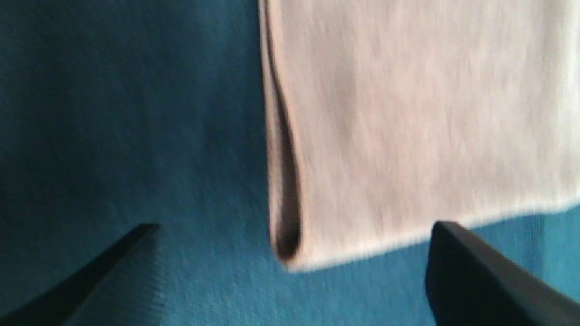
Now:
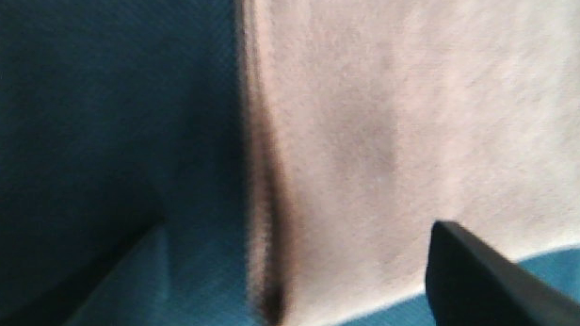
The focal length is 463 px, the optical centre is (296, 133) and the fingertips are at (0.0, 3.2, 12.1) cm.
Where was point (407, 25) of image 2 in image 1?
[392, 20]
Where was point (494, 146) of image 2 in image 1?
[466, 124]
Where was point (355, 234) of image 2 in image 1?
[352, 191]
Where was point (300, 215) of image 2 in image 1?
[308, 175]
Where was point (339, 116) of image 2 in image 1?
[337, 97]
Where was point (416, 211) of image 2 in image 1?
[401, 175]
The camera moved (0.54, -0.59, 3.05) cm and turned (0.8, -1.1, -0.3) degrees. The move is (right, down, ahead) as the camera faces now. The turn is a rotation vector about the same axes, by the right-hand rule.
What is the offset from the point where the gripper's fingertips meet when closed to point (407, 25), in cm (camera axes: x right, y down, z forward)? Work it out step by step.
Match in image 1: (392, 20)
Lens distortion: small
Without the rotation = (392, 20) rotated by (-0.8, 1.1, 0.3) degrees = (402, 27)
Disparity in x = 402 - 407 = -5 px, too small to triangulate
Depth ≈ 14.5 cm
Right of the camera = (x - centre x) * depth / focal length = (407 - 296) * 14.5 / 463 = 3.5 cm
Down from the camera = (y - centre y) * depth / focal length = (25 - 133) * 14.5 / 463 = -3.4 cm
Offset = (right, down, depth) - fingertips = (3.5, -3.4, 14.5) - (0.0, 3.2, 12.1) = (3.5, -6.6, 2.4) cm
Between the fingers? no
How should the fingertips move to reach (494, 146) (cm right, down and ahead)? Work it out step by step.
Match in image 1: (466, 124)
Lens distortion: small
Without the rotation = (466, 124) rotated by (-0.8, 1.1, 0.3) degrees = (476, 131)
Disparity in x = 476 - 494 = -18 px
Pixels from centre = 476 - 296 = 180 px
Depth = (focal length * move right - pixels from centre * move ahead) / disparity = (463 * 0.54 - 180 * 3.05) / (-18) = (250.02 - 549) / (-18) = -298.98 / (-18) = 16.6 cm
Right of the camera = (x - centre x) * depth / focal length = (494 - 296) * 16.6 / 463 = 7.1 cm
Down from the camera = (y - centre y) * depth / focal length = (146 - 133) * 16.6 / 463 = 0.5 cm
Offset = (right, down, depth) - fingertips = (7.1, 0.5, 16.6) - (0.0, 3.2, 12.1) = (7.1, -2.7, 4.5) cm
Between the fingers? no
